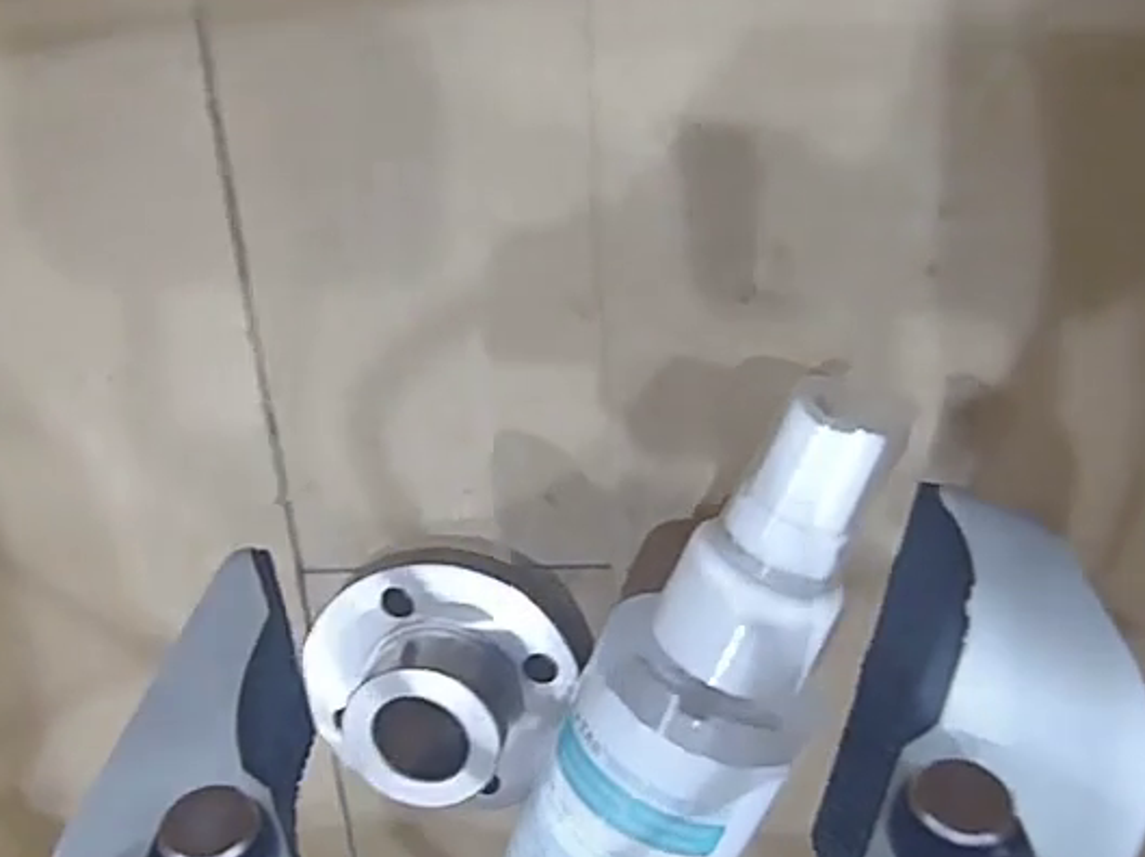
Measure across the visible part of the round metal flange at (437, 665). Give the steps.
Physical size: about 5.2 cm
Edges: (377, 793), (490, 557)
Size in the image = sqrt((490 - 377)^2 + (793 - 557)^2) = 262 px
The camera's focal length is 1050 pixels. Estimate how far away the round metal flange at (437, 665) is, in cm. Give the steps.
Distance from the camera = focal length * physical size / size in the image = 1050 * 5.2 / 262 = 20.8 cm
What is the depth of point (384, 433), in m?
0.20
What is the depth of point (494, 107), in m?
0.18
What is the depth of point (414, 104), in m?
0.18
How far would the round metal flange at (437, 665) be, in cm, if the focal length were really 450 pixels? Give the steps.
Distance from the camera = focal length * physical size / size in the image = 450 * 5.2 / 262 = 8.9 cm
